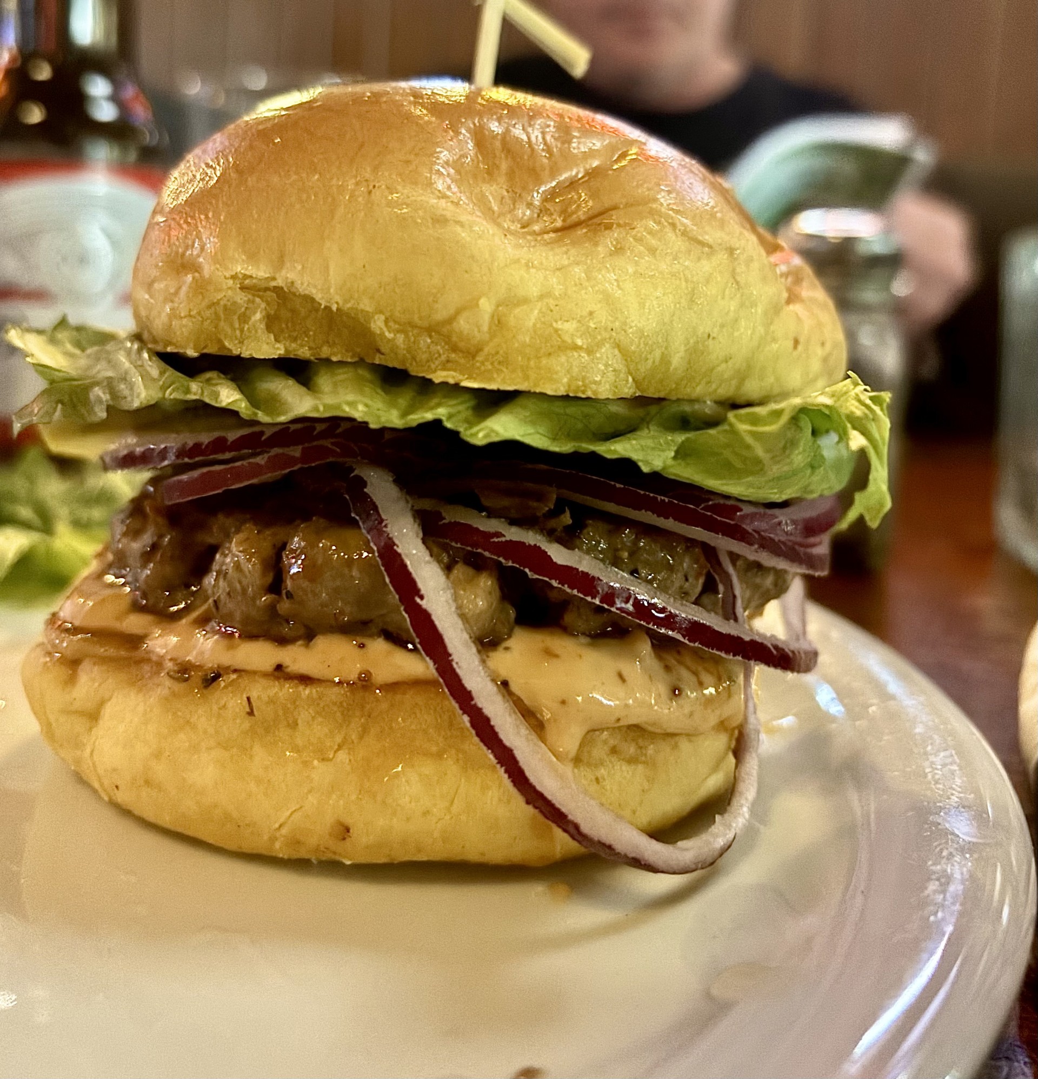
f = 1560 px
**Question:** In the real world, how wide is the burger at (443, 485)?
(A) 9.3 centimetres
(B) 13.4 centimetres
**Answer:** (B)

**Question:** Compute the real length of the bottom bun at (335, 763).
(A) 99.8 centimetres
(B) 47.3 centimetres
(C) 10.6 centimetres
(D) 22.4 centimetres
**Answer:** (C)

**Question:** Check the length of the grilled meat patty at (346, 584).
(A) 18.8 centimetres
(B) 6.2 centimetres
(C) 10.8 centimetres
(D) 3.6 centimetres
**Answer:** (C)

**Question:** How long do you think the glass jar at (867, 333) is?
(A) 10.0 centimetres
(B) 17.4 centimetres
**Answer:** (A)

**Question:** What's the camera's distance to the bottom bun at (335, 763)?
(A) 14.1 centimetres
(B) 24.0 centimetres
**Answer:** (B)

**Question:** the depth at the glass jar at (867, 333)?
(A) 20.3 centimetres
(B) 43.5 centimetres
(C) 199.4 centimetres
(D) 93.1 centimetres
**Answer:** (B)

